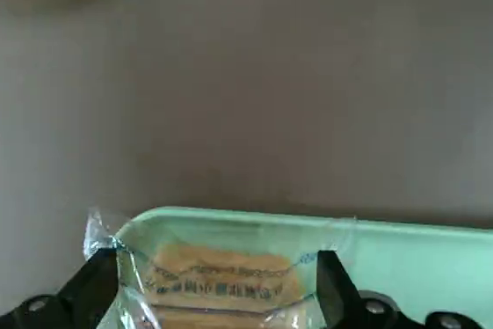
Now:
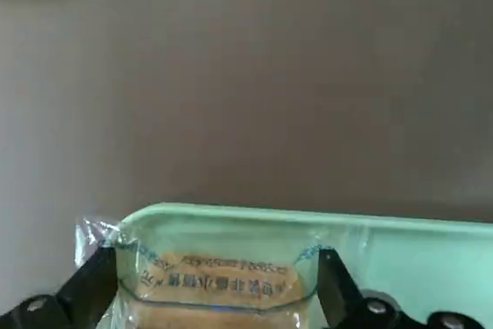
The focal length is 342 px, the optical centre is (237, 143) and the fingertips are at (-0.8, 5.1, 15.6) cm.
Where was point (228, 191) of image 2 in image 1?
[227, 196]
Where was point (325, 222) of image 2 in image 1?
[323, 225]
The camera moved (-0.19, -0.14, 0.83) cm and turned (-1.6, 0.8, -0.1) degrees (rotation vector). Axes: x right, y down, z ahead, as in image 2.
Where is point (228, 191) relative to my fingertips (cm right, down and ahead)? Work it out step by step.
In image 1: (227, 196)
Lens distortion: small
Corrected for the turn = (227, 196) rotated by (1.6, -0.8, 0.1) degrees = (222, 186)
Shift in x = 222 - 228 = -6 px, too small to triangulate
Depth by eye ≈ 16.3 cm
Right of the camera = (x - centre x) * depth / focal length = (228 - 237) * 16.3 / 342 = -0.4 cm
Down from the camera = (y - centre y) * depth / focal length = (191 - 143) * 16.3 / 342 = 2.3 cm
Offset = (right, down, depth) - fingertips = (-0.4, 2.3, 16.3) - (-0.8, 5.1, 15.6) = (0.4, -2.8, 0.7) cm
Would the fingertips close on that exact spot? no
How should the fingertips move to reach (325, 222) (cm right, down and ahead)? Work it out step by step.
In image 1: (323, 225)
Lens distortion: small
Corrected for the turn = (323, 225) rotated by (1.6, -0.8, 0.1) degrees = (317, 215)
Shift in x = 317 - 325 = -8 px, too small to triangulate
Depth by eye ≈ 15.4 cm
Right of the camera = (x - centre x) * depth / focal length = (325 - 237) * 15.4 / 342 = 4.0 cm
Down from the camera = (y - centre y) * depth / focal length = (222 - 143) * 15.4 / 342 = 3.6 cm
Offset = (right, down, depth) - fingertips = (4.0, 3.6, 15.4) - (-0.8, 5.1, 15.6) = (4.8, -1.5, -0.2) cm
Would the fingertips close on that exact spot? maybe
